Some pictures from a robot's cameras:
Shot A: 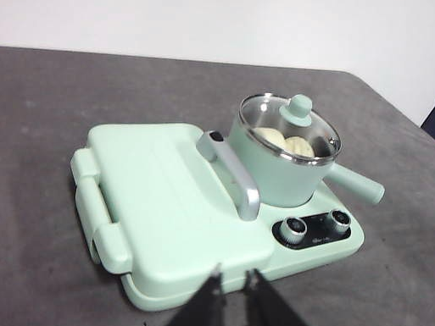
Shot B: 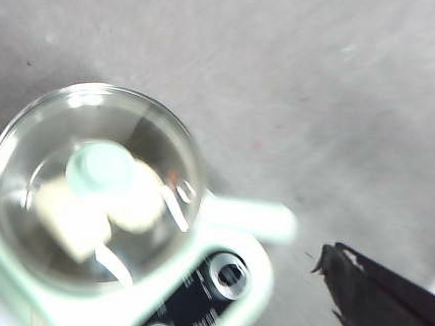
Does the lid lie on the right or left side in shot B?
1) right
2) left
2) left
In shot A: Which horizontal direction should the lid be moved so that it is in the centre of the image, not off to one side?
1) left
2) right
1) left
